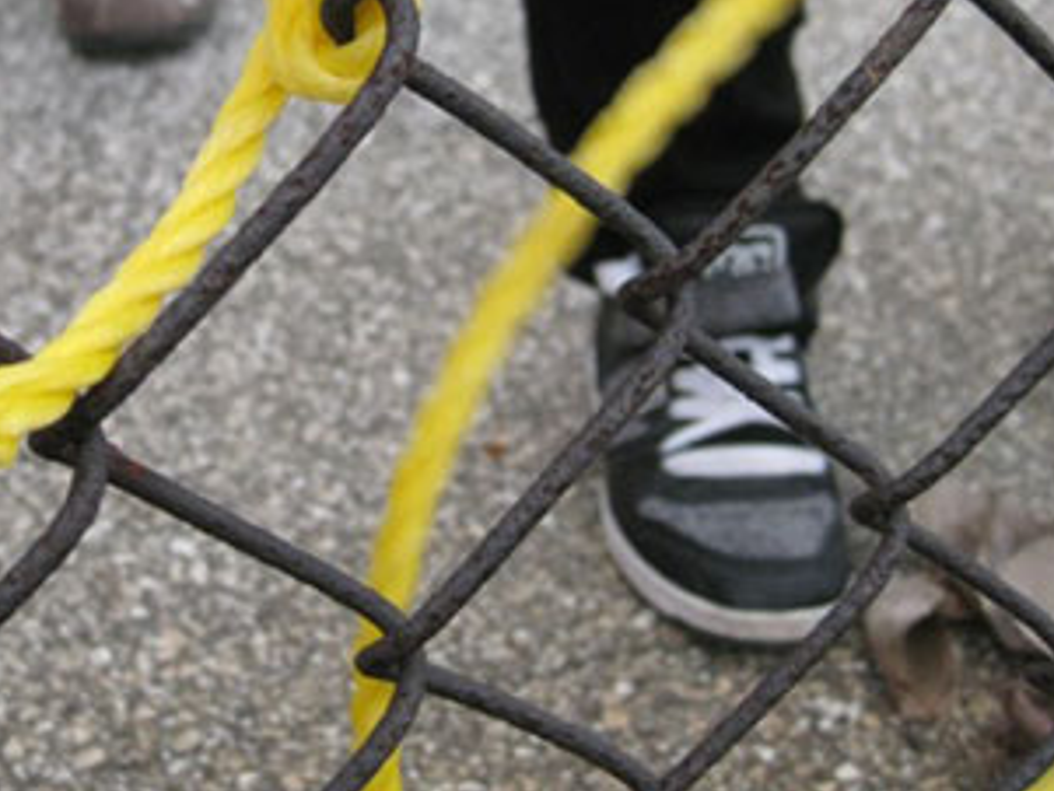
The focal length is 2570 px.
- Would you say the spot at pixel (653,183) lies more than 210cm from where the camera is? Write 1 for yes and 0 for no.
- 0
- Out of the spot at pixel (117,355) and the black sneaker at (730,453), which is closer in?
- The spot at pixel (117,355).
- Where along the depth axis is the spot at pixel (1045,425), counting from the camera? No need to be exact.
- 120cm.
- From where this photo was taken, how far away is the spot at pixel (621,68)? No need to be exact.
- 110cm.
